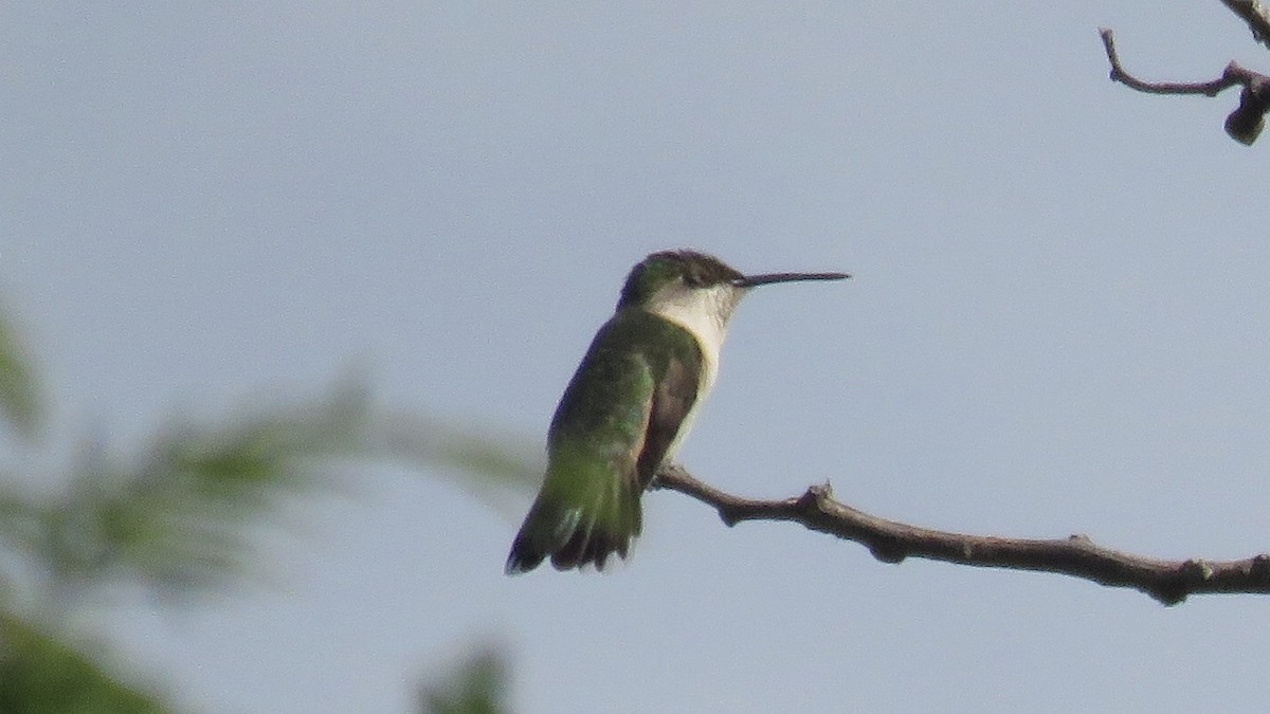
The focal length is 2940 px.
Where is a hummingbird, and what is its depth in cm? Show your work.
Location: (633, 405)
Opposite edges: (526, 570), (717, 258)
Size in pixels = √((717 - 526)² + (570 - 258)²) = 366 px
Real size ≈ 6.4 cm
Distance from the camera = focal length × real size / size in pixels = 2940 × 6.4 / 366 = 51.4 cm
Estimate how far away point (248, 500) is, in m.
0.240
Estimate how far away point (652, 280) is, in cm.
58.7
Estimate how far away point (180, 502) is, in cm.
24.0
